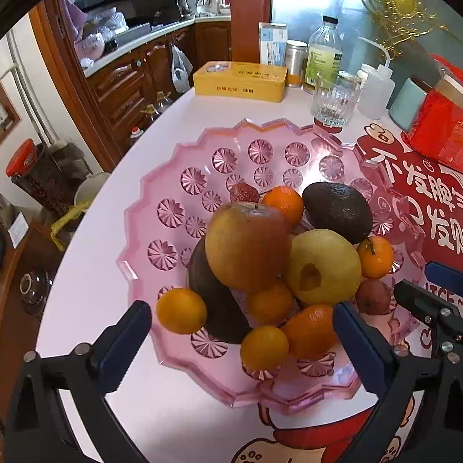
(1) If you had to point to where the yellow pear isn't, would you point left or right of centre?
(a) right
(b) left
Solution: b
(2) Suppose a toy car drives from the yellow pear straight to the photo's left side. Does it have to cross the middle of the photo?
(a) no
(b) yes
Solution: b
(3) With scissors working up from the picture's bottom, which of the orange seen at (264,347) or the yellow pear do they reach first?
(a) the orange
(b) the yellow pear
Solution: a
